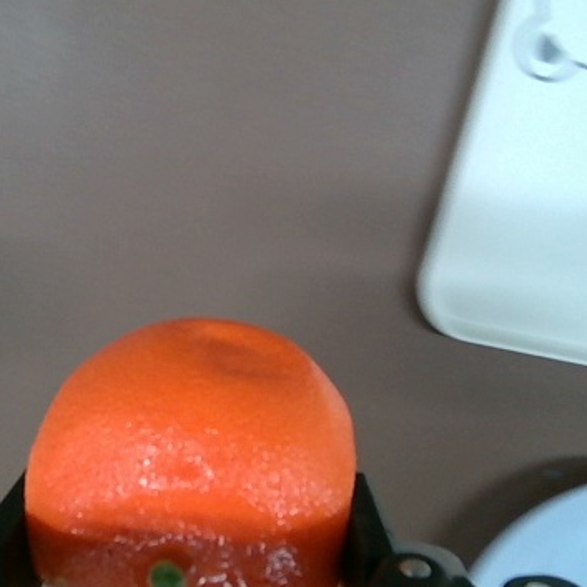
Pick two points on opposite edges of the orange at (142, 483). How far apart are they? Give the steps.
Physical span ~ 6.6 cm
Edges: (29, 465), (346, 516)
Span in pixels = sqrt((346 - 29)**2 + (516 - 465)**2) = 321 px
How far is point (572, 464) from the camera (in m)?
0.422
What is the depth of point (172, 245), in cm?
37.5
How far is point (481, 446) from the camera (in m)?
0.416
